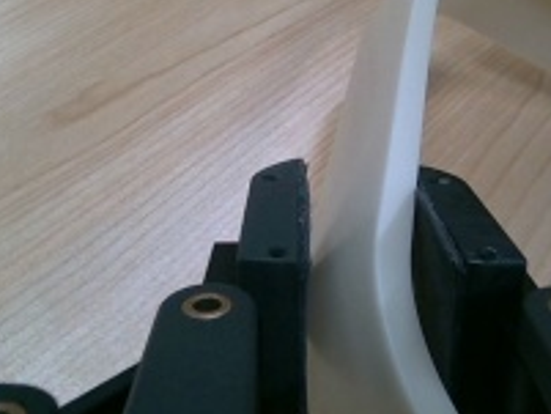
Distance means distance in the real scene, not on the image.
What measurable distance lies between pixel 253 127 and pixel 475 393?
0.117m

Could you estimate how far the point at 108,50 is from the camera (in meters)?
0.184

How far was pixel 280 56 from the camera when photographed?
0.198m

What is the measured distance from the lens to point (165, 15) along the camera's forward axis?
7.74 inches

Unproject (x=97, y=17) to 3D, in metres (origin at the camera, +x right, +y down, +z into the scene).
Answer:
(-0.057, -0.061, 0.190)

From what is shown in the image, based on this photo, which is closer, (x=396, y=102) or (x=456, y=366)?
(x=456, y=366)

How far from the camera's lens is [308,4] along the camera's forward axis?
21.4cm

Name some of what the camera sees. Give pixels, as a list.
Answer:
- cream-white bent plastic band (379, 248)

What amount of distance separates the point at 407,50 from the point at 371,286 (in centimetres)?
5.3

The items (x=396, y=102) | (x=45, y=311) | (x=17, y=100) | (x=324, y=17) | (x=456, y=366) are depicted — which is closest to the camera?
(x=456, y=366)

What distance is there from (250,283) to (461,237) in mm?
29

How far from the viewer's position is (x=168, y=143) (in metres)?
0.171

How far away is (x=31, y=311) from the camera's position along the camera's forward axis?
0.141 m

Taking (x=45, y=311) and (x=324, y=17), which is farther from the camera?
(x=324, y=17)

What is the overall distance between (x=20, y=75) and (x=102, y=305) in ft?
0.246

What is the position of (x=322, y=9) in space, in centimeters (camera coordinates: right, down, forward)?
(1.7, -7.2, 21.4)

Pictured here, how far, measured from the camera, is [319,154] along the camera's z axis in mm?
180

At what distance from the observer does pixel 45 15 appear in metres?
0.186
